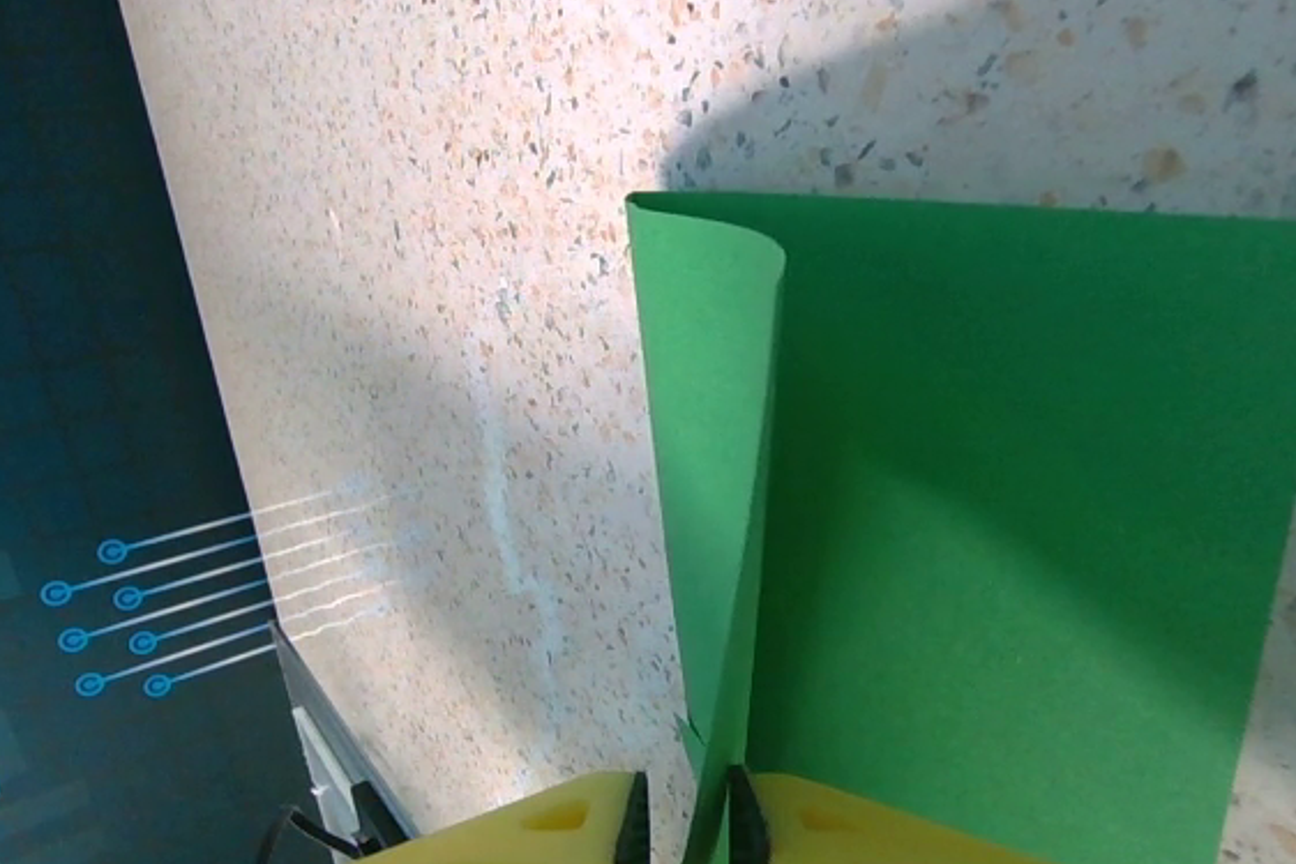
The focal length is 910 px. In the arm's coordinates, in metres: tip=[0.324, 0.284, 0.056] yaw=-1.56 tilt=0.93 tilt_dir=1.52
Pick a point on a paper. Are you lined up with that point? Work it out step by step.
Paper: pixel (1020, 542)
Where the gripper would land if it went straight down: (965, 661)
Error right in the picture ~ 0.005 m
Error up in the picture ~ 0.020 m
Picture right, in the arm's axes = (cos(yaw), sin(yaw)) = (cos(-1.56), sin(-1.56)) = (0.011, -1.000)
Picture up, in the arm's axes = (-sin(yaw), cos(yaw)) = (1.000, 0.011)
Move = error right * picture right + error up * picture up = 0.005 * (0.011, -1.000) + 0.020 * (1.000, 0.011) = (0.020, -0.005) m
New position = tip + move = (0.324, 0.284) + (0.020, -0.005) = (0.344, 0.279) m
Length of the move = sqrt(0.020**2 + (-0.005)**2) = 0.021 m
Lined up (within 0.02 m)? 0.021 >= 0.02, so no
